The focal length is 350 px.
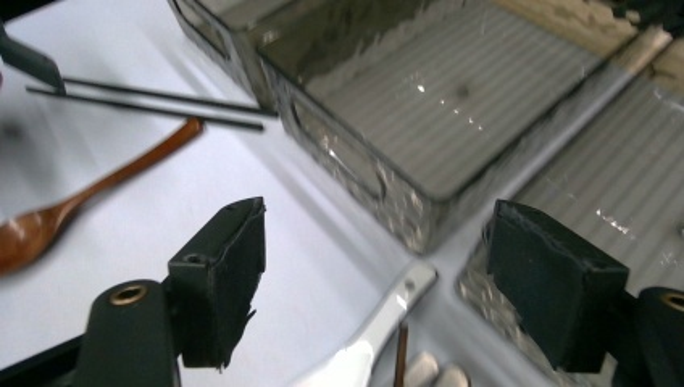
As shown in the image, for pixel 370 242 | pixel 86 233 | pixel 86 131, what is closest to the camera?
pixel 370 242

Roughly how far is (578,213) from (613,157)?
5.6 centimetres

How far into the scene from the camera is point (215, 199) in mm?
252

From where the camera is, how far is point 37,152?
0.947 ft

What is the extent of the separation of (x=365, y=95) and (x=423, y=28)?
94 millimetres

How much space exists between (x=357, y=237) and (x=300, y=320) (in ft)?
0.200

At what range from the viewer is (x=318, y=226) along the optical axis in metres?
0.234

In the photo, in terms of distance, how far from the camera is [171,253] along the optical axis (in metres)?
0.233

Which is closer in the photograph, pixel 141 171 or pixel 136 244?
pixel 136 244

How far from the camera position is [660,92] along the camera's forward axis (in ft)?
0.866

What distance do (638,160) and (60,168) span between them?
42.9 centimetres

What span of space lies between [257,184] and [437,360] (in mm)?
163

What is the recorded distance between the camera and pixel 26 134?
300mm

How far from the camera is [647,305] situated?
2.43 inches

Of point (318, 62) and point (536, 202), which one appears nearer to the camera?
point (536, 202)

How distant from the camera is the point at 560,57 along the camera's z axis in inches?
11.37

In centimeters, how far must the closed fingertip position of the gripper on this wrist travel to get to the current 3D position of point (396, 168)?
5.5

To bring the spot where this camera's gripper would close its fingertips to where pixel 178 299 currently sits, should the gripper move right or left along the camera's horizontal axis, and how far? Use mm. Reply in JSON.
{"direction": "left", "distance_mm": 39}

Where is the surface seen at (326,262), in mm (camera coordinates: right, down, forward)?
(-9, 42, 221)

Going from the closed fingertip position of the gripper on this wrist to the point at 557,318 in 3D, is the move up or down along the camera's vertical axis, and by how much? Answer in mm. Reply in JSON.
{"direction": "down", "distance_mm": 18}

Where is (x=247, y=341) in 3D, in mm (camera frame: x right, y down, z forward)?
(-54, 85, 202)

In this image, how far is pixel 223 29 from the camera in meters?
0.236

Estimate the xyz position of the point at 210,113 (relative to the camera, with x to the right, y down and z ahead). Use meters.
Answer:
(-0.110, -0.069, 0.295)

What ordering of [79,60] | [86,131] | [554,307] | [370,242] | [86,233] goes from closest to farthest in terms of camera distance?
[554,307] < [370,242] < [86,233] < [86,131] < [79,60]

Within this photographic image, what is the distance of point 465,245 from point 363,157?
0.091 m

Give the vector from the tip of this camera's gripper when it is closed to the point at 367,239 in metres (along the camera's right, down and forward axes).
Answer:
(0.008, 0.020, 0.113)

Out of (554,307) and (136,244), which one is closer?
(554,307)
